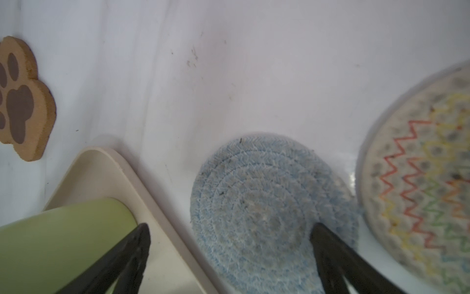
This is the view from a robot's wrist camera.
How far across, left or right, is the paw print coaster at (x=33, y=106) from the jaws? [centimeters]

19.7 cm left

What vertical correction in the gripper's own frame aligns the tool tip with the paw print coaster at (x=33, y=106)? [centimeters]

4.0 cm up

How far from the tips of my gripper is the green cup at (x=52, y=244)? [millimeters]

102 mm

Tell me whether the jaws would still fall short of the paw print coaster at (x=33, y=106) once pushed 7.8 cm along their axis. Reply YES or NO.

YES

